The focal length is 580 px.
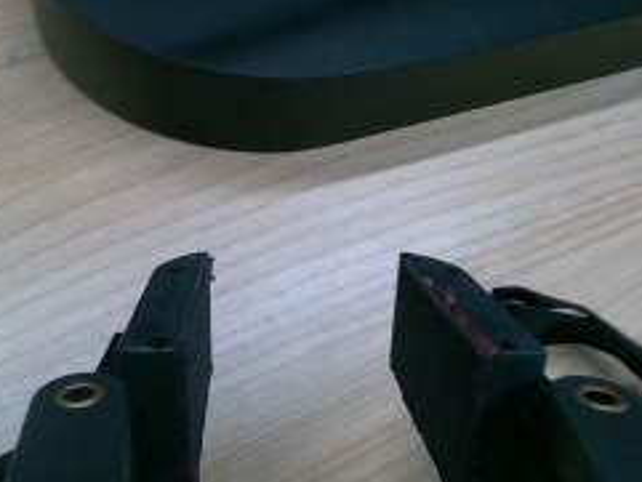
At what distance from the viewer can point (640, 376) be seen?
0.148 metres

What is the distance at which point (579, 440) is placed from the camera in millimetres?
63

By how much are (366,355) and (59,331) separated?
0.077 m

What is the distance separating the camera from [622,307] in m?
0.177

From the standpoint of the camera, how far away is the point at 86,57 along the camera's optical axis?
6.52 inches

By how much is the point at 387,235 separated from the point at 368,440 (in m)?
0.061

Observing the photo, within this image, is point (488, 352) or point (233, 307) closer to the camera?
point (488, 352)

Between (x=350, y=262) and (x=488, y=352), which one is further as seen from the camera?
(x=350, y=262)

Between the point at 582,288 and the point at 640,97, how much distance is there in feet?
0.327

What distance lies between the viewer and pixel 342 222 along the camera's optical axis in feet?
0.567

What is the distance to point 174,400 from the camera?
0.071m

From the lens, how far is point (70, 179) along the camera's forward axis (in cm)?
16.0

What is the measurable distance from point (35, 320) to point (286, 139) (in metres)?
0.089

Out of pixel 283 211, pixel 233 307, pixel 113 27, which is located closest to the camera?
pixel 233 307

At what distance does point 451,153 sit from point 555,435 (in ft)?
0.457

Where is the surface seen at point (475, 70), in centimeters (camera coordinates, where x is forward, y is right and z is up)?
(19.1, 4.7, 5.3)

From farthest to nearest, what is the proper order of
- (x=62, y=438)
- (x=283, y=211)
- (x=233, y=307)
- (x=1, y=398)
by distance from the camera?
1. (x=283, y=211)
2. (x=233, y=307)
3. (x=1, y=398)
4. (x=62, y=438)

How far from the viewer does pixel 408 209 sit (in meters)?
0.181

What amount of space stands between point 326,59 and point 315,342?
0.355 feet

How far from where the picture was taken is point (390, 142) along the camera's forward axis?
0.640 feet

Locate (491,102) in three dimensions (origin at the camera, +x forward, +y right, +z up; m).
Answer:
(0.215, 0.059, 0.048)

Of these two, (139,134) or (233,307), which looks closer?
(233,307)

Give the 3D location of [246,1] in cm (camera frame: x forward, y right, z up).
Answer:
(21.9, -2.9, 9.0)
